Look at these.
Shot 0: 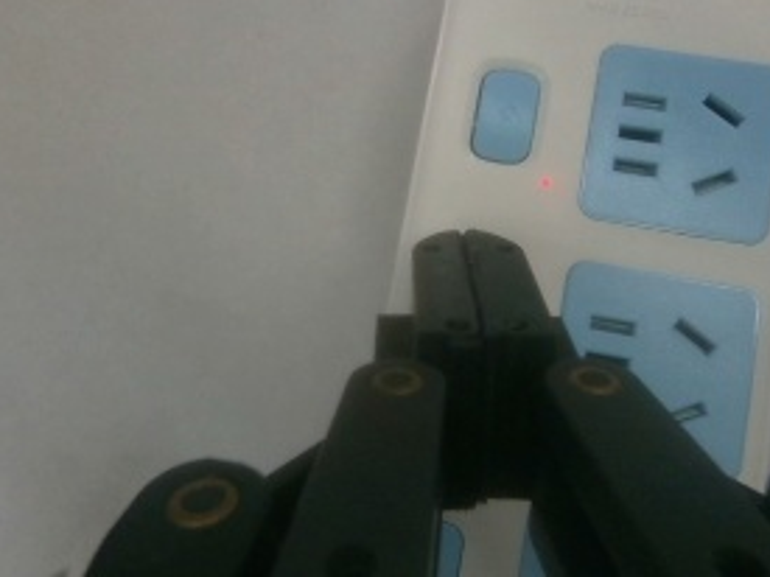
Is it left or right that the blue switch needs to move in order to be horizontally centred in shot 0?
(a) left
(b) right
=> a
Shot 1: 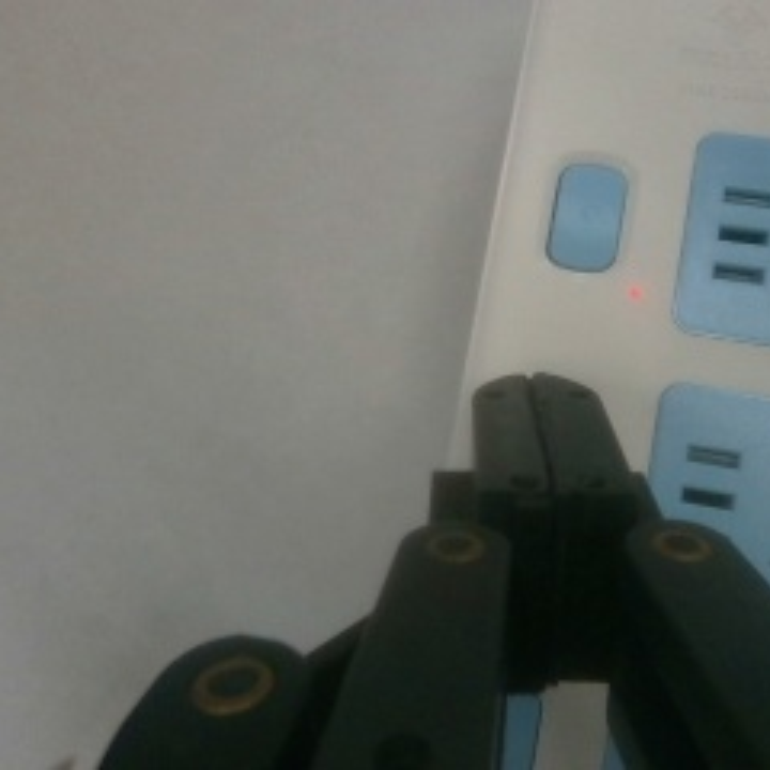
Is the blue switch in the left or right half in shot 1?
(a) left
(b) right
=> b
